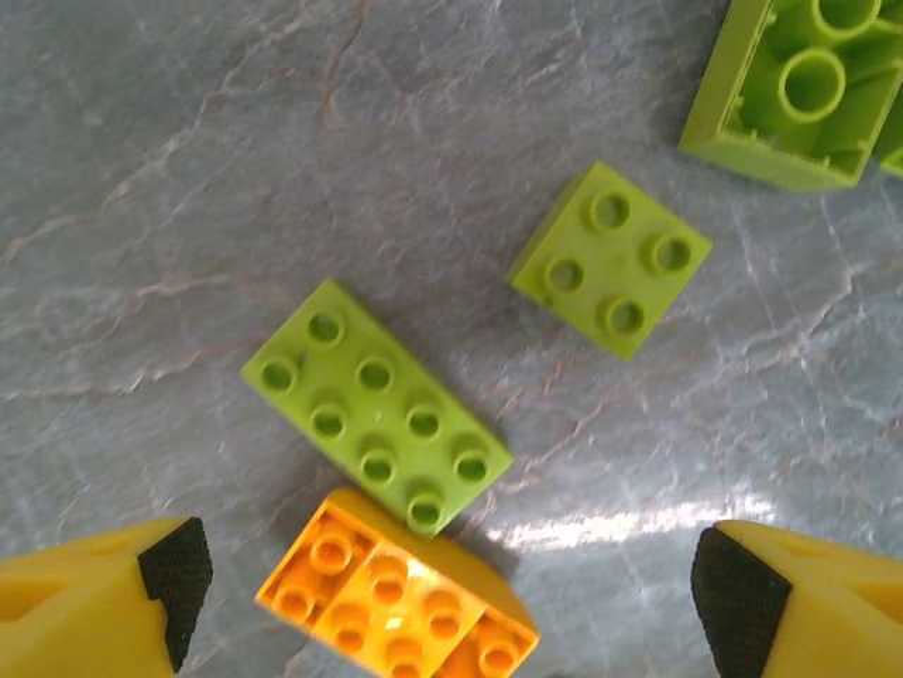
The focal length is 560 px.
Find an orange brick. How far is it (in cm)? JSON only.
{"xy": [412, 608], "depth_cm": 13.4}
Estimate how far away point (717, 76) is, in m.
0.118
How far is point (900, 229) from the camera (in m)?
0.137
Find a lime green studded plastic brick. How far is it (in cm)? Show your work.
Location: (610, 260)
Endpoints: (566, 319), (653, 199)
Span in pixels = sqrt((653 - 566)**2 + (319 - 199)**2) = 148 px
Actual span ~ 3.1 cm
Depth = focal length * actual span / span in pixels = 560 * 3.1 / 148 = 11.7 cm
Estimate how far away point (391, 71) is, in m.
0.130
